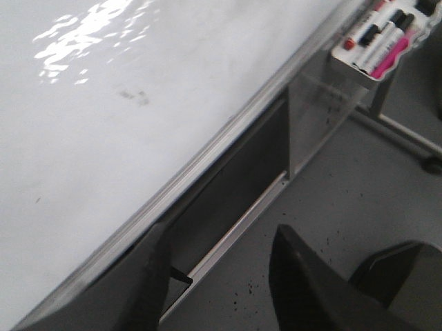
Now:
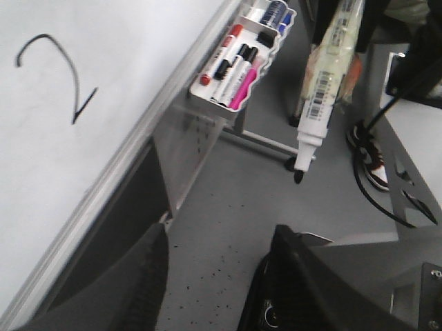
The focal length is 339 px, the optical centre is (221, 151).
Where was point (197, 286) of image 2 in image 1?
hidden
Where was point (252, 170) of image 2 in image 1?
[381, 159]
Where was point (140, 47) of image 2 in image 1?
out of view
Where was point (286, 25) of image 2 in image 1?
out of view
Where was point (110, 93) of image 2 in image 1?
[262, 37]
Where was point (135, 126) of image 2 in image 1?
[277, 71]
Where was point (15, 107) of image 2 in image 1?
[191, 36]
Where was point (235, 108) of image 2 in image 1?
[377, 77]
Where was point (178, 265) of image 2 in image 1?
hidden
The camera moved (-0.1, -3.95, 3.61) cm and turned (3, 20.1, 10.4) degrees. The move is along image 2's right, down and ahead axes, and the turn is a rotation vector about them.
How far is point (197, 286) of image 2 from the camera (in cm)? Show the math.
In image 1: hidden, so can't triangulate
Estimated depth ≈ 104.5 cm
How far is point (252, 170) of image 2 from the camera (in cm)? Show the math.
In image 1: (381, 159)
Lens distortion: small
Corrected for the turn = (381, 159) rotated by (-3, -20.1, -10.4) degrees = (253, 159)
Disparity in y = 159 - 170 = -11 px
Pixels from centre = 159 - 151 = 8 px
Depth = (focal length · move down - pixels from centre · move ahead) / disparity = (339 · (-3.95) - 8 · 3.61) / (-11) = (-1339.05 - 28.88) / (-11) = -1367.93 / (-11) = 124.4 cm
